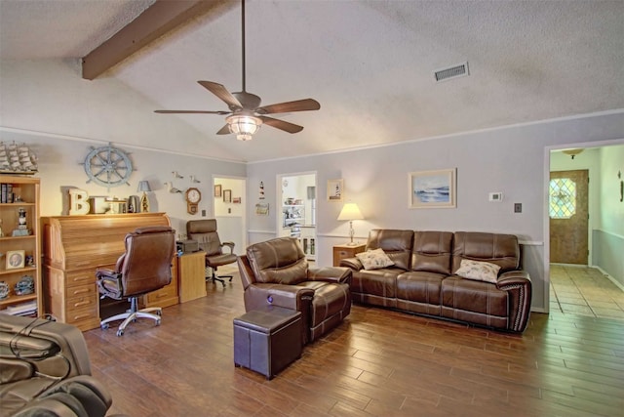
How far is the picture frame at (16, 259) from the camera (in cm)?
359.3
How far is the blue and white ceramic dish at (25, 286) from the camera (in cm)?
366.2
